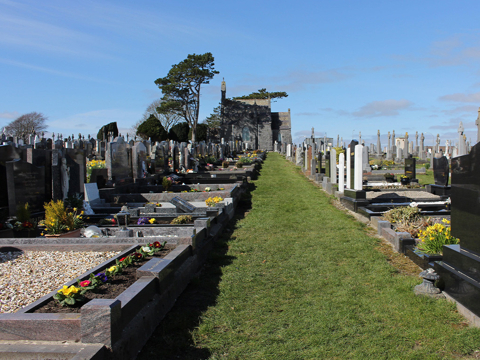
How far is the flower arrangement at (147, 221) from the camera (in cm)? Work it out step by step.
Edge pixels: (136, 221), (155, 220)
Physical span ≈ 36.2 cm
Span in pixels = √((155 − 136)² + (221 − 220)²) = 19 px
Focal length ≈ 400 px
Depth = focal length × physical span / span in pixels = 400 × 36.2 / 19 = 762.1 cm
